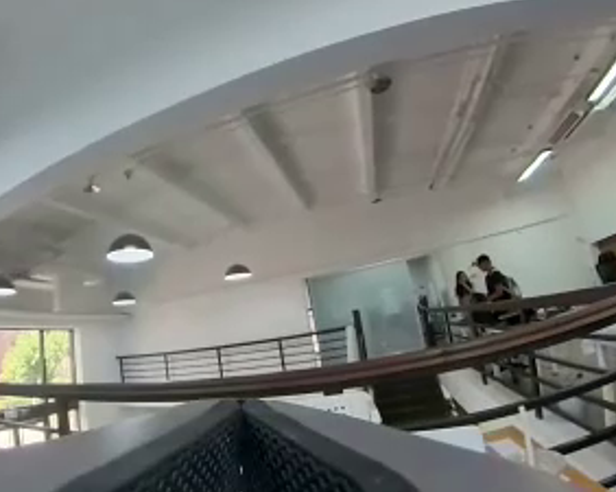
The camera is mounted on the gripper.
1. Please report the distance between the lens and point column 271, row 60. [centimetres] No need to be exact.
approximately 121cm
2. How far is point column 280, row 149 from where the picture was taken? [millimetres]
approximately 4798mm
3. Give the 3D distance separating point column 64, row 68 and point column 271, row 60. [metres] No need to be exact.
approximately 1.44m
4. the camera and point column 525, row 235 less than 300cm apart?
nope
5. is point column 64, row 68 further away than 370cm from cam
nope
